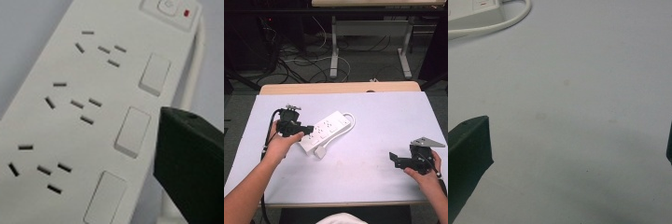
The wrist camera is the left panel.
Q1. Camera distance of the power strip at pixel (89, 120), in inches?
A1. 7.3 inches.

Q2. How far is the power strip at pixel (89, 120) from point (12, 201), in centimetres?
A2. 6.2 centimetres.

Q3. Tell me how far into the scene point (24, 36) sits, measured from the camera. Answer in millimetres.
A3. 224 millimetres.

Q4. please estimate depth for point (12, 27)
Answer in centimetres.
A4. 22.5 centimetres.

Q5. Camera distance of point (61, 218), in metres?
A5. 0.156 metres.

